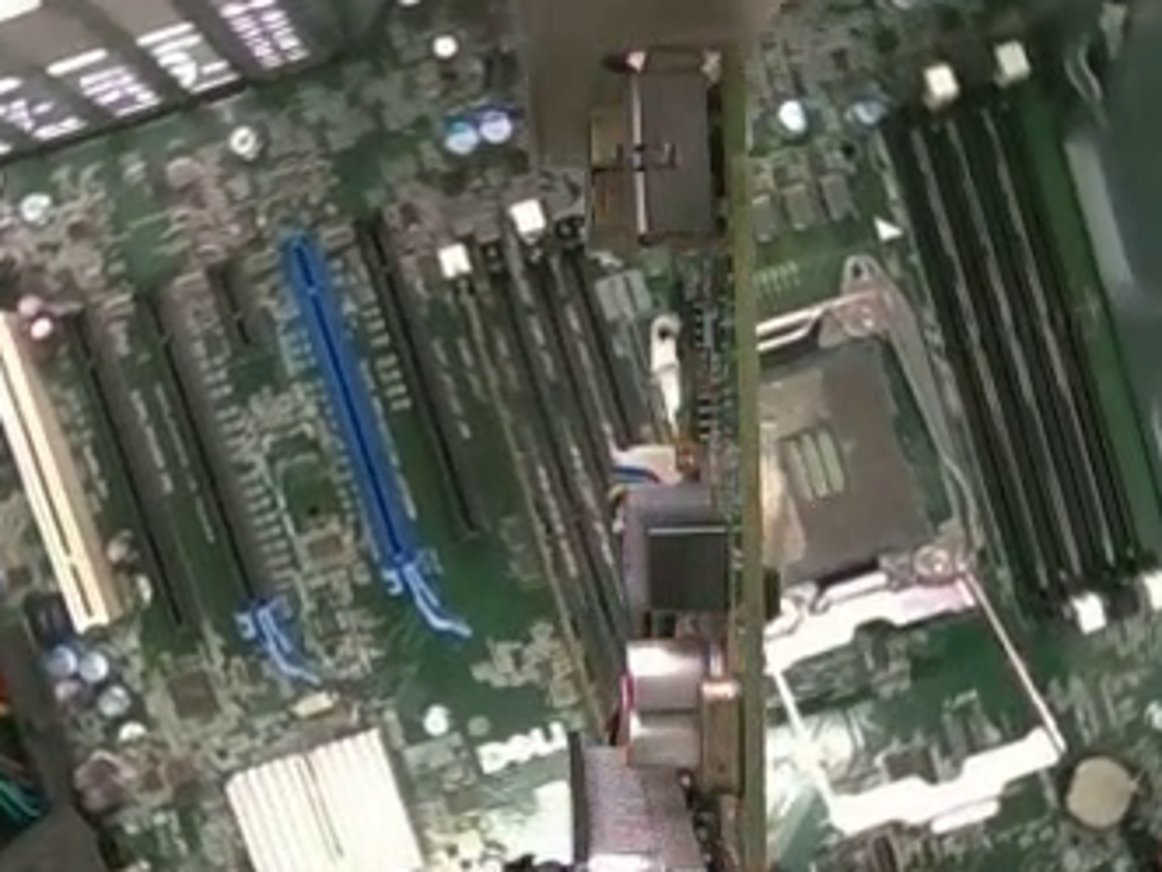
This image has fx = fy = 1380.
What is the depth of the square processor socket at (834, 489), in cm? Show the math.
Physical span ≈ 5.9 cm
Opposite edges: (799, 363), (857, 569)
Span in pixels = sqrt((857 - 799)^2 + (569 - 363)^2) = 214 px
Depth = focal length * physical span / span in pixels = 1380 * 5.9 / 214 = 38.0 cm
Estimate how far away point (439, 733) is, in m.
0.379
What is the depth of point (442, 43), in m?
0.358
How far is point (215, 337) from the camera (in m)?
0.370
